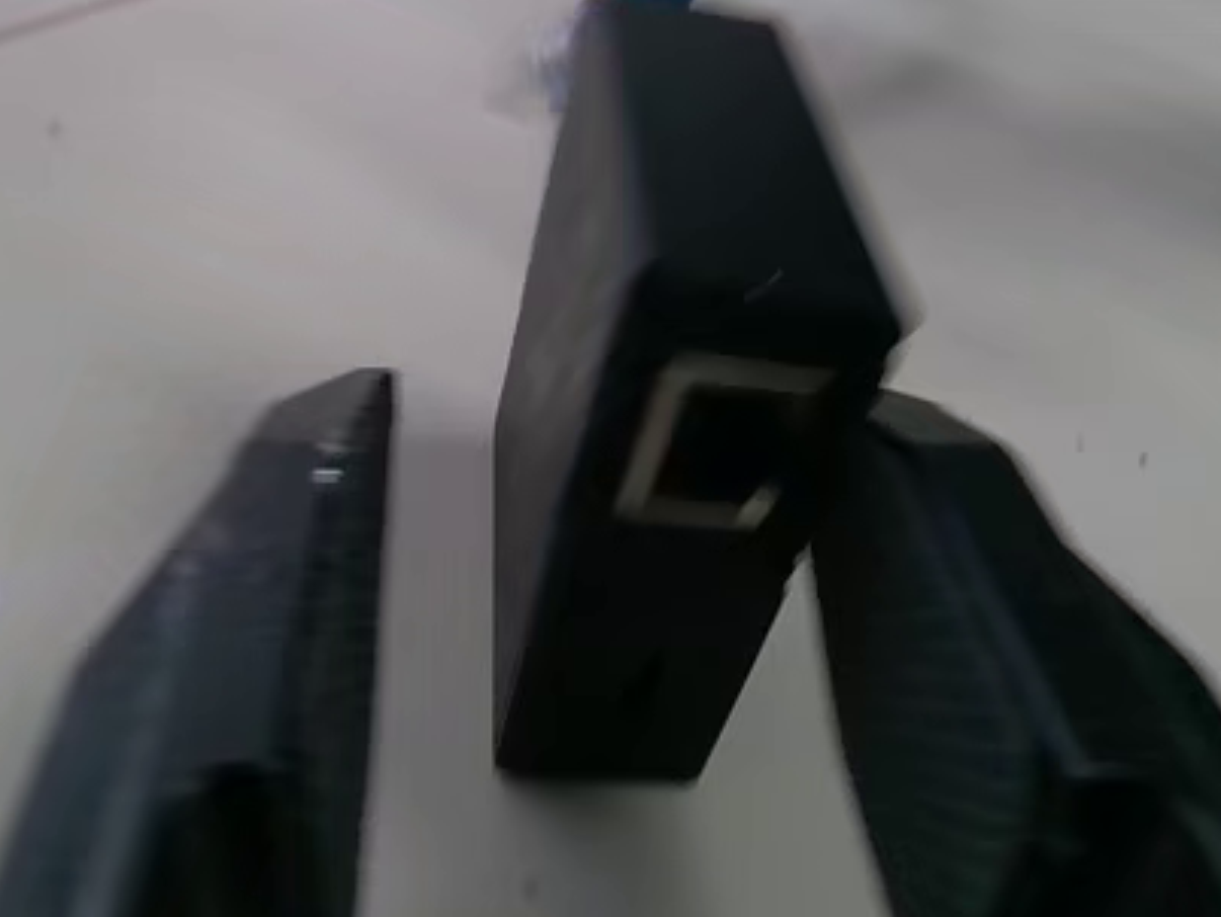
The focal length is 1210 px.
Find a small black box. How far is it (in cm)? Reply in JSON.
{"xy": [709, 329], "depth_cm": 7.7}
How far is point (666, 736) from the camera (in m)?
0.100
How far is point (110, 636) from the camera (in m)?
0.068
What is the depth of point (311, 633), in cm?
6.7
